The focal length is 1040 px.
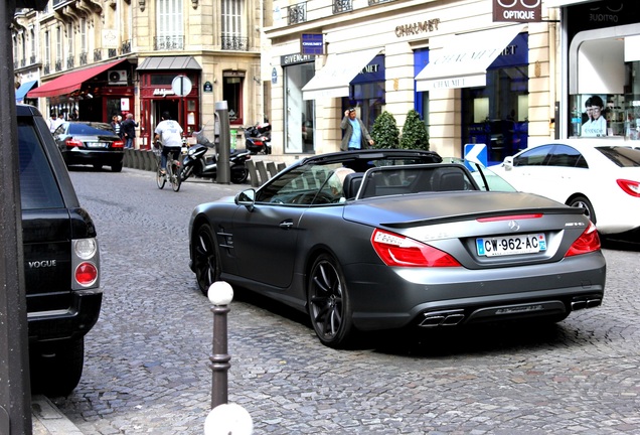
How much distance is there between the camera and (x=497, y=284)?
652 cm

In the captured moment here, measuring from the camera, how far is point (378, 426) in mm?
5211

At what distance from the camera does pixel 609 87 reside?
22.2 metres

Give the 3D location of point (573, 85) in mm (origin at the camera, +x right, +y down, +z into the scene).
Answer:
(5567, -2911, 22781)

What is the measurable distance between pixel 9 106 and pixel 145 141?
154ft

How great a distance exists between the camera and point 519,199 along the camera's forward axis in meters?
7.19

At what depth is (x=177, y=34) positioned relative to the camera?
50.7 m

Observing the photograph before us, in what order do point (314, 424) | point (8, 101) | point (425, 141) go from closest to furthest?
point (8, 101), point (314, 424), point (425, 141)

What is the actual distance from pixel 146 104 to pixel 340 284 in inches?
1782

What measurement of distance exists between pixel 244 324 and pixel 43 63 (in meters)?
66.7

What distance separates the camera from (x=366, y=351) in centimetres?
702

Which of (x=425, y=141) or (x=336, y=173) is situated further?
(x=425, y=141)

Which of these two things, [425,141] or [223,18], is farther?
[223,18]

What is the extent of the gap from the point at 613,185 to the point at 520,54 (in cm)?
1144

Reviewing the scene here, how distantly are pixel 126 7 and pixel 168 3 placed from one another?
366 centimetres

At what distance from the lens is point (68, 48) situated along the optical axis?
64.3 m

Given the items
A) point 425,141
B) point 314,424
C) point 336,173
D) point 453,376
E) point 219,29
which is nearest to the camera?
point 314,424

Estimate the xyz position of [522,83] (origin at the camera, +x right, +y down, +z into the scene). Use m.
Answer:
(4.80, -3.18, 24.52)

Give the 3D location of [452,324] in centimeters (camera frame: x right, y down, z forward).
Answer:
(83, 67, 648)

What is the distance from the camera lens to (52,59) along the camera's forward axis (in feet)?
226

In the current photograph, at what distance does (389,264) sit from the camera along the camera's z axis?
6.50 m

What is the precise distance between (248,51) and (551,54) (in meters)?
29.8

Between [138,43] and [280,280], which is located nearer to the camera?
[280,280]
